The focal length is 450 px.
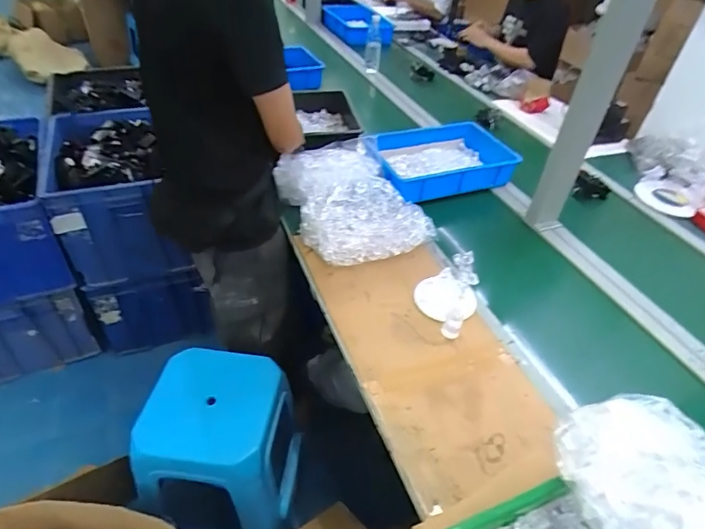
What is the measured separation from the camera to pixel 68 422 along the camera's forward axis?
1622 mm

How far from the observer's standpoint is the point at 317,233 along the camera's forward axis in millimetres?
1056

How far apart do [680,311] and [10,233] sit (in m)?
1.971

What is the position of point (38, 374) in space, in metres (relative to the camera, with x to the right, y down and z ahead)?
(-1.154, 0.403, 1.645)

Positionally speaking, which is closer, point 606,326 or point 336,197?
point 336,197

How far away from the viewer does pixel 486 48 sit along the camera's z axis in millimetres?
2128

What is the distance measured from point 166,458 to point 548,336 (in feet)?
4.176

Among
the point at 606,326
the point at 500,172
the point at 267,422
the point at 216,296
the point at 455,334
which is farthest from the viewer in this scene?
the point at 606,326

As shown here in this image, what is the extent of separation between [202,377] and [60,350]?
33.92 inches

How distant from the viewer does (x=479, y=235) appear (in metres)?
1.408

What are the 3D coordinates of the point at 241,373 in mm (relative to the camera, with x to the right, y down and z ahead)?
(-278, 273, 1123)

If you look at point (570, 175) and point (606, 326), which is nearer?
point (570, 175)

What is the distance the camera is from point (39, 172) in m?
1.389

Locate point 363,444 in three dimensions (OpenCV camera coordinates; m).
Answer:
(0.032, 0.533, 1.326)

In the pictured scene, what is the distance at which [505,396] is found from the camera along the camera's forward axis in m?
0.825

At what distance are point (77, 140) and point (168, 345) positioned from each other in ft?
2.692

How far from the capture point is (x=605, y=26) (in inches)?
36.51

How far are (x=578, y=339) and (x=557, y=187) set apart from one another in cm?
65.1

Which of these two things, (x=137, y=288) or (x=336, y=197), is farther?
(x=137, y=288)

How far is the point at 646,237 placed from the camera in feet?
4.310

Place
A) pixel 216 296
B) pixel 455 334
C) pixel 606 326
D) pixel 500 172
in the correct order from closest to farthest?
pixel 455 334 < pixel 216 296 < pixel 500 172 < pixel 606 326

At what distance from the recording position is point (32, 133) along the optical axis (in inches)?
67.20

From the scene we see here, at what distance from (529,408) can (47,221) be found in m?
1.367
